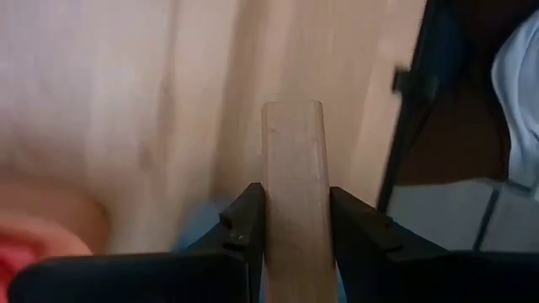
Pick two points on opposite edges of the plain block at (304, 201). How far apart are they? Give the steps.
Physical span ≈ 2.1 cm
Edge pixels: (268, 203), (328, 200)
Span in pixels = √((328 − 268)² + (203 − 200)²) = 60 px
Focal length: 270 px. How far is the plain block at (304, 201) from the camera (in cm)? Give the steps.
Distance = focal length × physical span / span in pixels = 270 × 2.1 / 60 = 9.4 cm
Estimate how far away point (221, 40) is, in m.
0.214
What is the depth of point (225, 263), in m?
0.045
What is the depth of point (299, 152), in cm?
10.2
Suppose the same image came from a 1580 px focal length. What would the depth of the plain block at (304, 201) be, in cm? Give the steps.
Distance = focal length × physical span / span in pixels = 1580 × 2.1 / 60 = 55.3 cm
